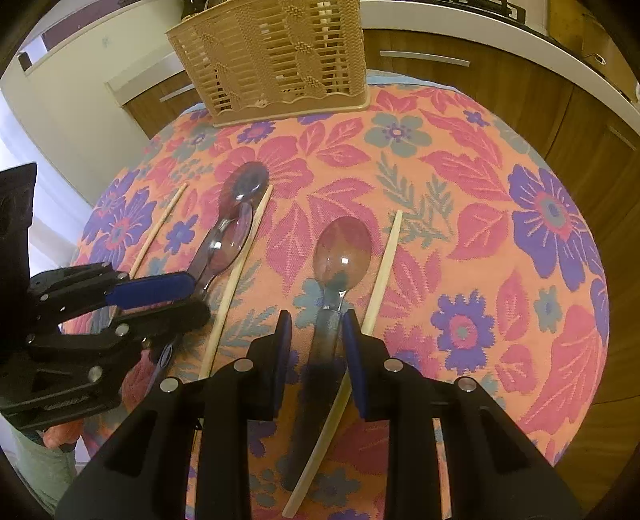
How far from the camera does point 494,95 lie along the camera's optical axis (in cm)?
26.7

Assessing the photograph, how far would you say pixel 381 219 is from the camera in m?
0.152

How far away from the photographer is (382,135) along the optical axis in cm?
18.9

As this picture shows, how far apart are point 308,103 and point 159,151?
0.212m

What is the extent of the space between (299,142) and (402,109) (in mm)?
112

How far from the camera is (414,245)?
14.0 cm

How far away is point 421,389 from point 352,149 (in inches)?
7.01

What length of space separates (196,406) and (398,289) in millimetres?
113

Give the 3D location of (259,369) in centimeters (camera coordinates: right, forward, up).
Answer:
(-2.1, 7.8, -3.8)

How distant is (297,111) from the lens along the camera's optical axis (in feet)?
0.726

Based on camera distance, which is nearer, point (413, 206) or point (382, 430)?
point (382, 430)

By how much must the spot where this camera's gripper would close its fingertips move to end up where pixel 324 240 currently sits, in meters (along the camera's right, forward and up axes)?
(0.002, 0.023, 0.049)

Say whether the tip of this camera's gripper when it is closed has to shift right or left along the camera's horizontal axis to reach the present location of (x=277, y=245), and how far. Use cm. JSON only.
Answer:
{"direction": "left", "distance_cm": 2.8}

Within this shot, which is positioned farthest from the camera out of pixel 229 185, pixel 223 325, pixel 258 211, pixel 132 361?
pixel 229 185

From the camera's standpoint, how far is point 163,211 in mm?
198

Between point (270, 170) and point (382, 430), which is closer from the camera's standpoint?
point (382, 430)

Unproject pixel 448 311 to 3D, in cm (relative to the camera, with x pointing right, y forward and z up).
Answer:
(7.1, 11.9, -2.8)

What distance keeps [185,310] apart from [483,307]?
0.163 metres

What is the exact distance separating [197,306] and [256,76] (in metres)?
0.212

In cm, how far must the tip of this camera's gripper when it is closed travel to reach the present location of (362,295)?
2.9

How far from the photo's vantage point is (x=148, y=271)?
0.560 ft

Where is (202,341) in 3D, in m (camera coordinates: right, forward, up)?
(-0.074, 0.137, -0.051)

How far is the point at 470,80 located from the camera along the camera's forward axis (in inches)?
10.37

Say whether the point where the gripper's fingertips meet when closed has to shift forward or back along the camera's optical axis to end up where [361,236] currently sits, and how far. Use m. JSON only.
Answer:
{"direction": "forward", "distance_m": 0.019}

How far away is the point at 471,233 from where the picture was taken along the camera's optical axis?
0.136 metres

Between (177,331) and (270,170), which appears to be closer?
(177,331)

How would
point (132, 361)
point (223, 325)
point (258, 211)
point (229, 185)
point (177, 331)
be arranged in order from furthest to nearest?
point (229, 185) > point (258, 211) > point (223, 325) > point (177, 331) > point (132, 361)
